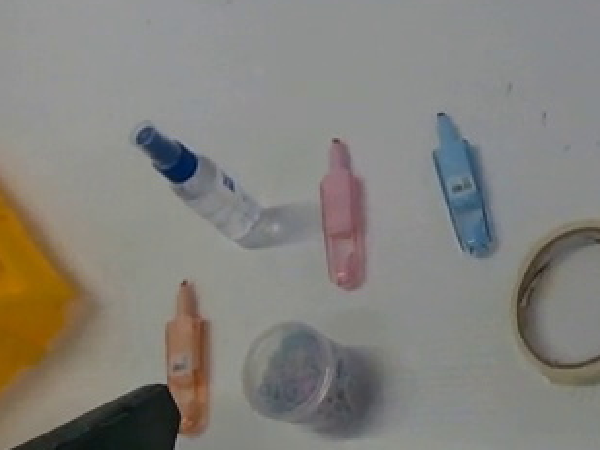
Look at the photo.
What's the camera's distance to the spot at pixel (30, 33)? Reply in plain English.
=> It's about 31.1 inches away.
The spot at pixel (451, 249) — depth? Reply in plain English.
=> That's 19.2 inches.
Depth reading at the spot at pixel (117, 97)? Reply in plain English.
=> It's 27.4 inches away.
I'd like the distance from the camera to the spot at pixel (387, 293). Reply in plain English.
=> Maybe 19.5 inches.
Distance of the spot at pixel (117, 97) relative to the spot at pixel (387, 293)? Reply in plain English.
=> Somewhere around 12.9 inches.
What distance separates the spot at pixel (111, 78) from the spot at pixel (451, 249)? Reply in plain English.
=> Approximately 14.5 inches.
